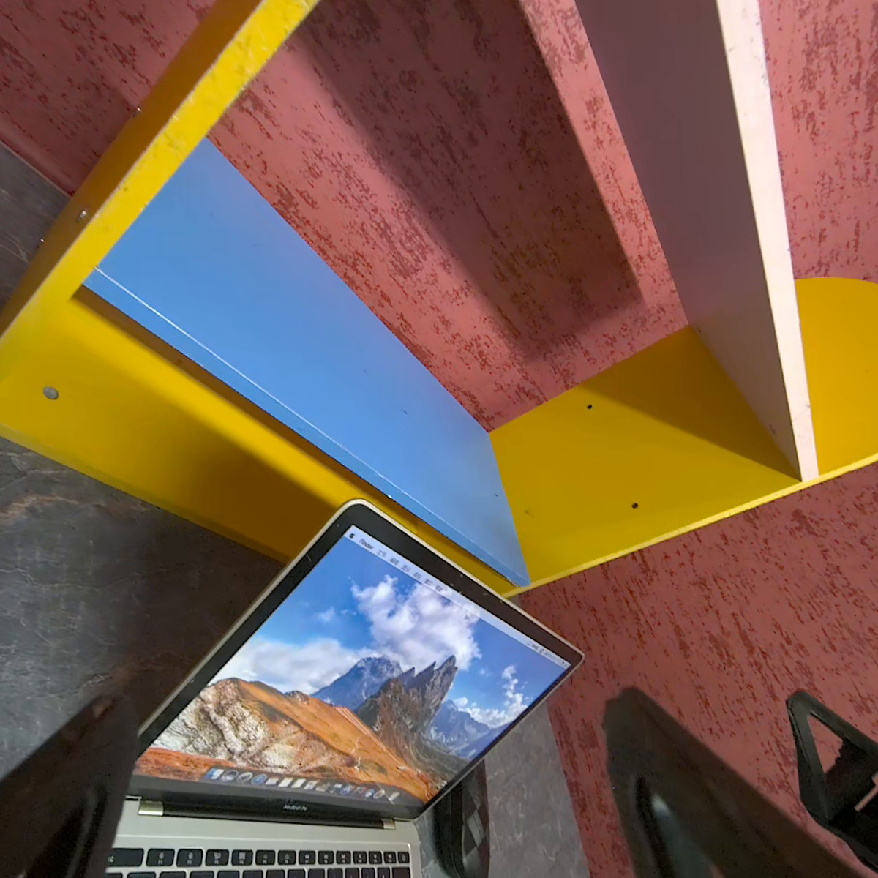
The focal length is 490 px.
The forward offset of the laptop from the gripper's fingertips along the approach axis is 5.7 in.
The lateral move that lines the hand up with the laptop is 0.2 in to the right.
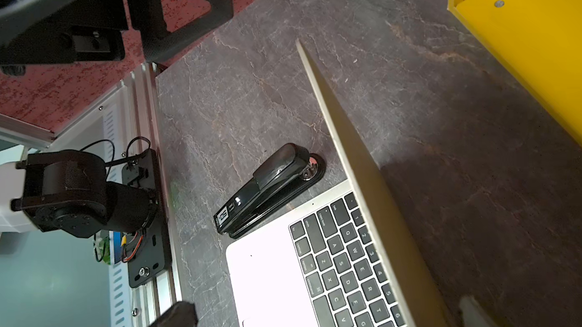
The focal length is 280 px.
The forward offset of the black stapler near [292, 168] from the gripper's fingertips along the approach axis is 8.3 in.
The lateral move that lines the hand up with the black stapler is 1.4 in to the left.
